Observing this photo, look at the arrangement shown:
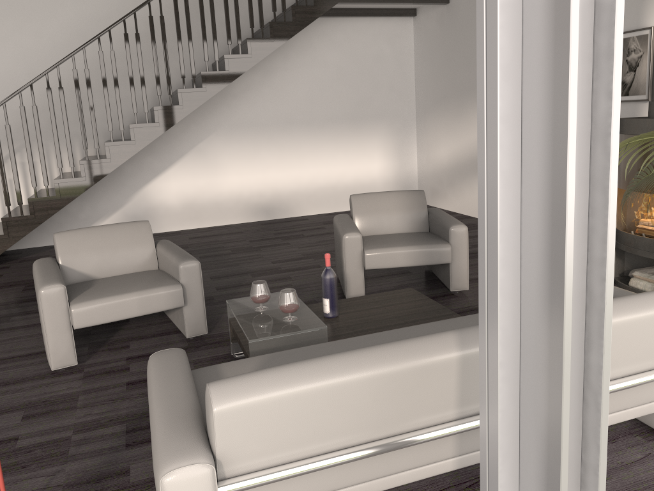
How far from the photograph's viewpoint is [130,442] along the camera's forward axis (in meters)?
2.54

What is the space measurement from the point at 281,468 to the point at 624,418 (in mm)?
1349

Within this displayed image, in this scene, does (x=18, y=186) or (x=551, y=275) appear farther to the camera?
(x=18, y=186)

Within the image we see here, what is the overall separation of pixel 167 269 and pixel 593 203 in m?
3.20

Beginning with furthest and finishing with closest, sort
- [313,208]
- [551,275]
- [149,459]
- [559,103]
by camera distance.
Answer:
[313,208] > [149,459] > [551,275] > [559,103]

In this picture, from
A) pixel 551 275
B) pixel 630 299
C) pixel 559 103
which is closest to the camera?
pixel 559 103

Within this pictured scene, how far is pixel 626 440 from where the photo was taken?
7.67ft

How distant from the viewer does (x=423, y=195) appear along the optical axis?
4.82 meters

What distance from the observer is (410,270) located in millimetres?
4987

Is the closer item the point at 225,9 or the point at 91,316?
the point at 91,316

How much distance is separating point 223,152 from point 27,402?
16.2ft

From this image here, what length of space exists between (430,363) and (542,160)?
0.76 meters

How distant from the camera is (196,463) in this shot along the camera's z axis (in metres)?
1.45

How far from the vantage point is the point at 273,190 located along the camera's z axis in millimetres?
7843

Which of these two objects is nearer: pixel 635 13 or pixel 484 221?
pixel 484 221

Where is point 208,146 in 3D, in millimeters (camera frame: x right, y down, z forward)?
(-1562, -1012, 7459)

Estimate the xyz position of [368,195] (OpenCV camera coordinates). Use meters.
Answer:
(0.35, -0.23, 4.80)

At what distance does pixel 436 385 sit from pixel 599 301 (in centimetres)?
68

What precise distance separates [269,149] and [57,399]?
16.9 ft

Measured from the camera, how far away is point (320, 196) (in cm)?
808

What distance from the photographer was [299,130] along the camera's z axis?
782cm

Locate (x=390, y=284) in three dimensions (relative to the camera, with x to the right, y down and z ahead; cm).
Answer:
(52, 50, 464)

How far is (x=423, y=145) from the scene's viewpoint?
8.27 meters
